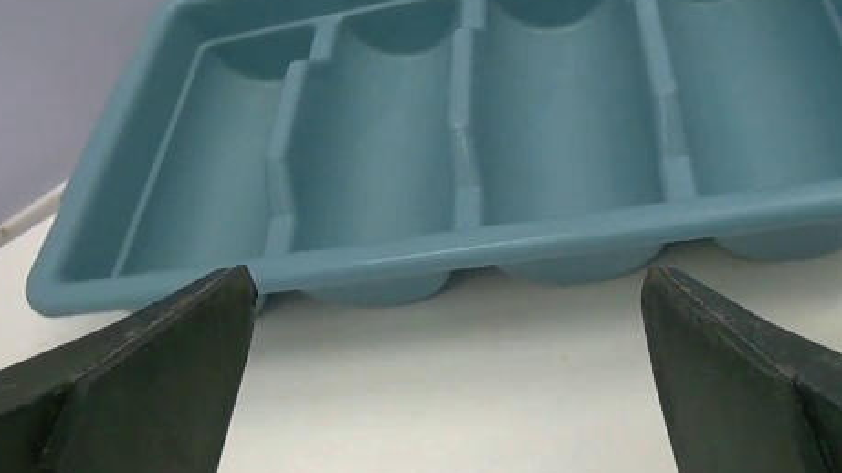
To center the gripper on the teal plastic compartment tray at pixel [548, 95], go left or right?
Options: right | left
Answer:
right
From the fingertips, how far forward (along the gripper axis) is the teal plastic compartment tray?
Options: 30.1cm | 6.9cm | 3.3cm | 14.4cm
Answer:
30.1cm
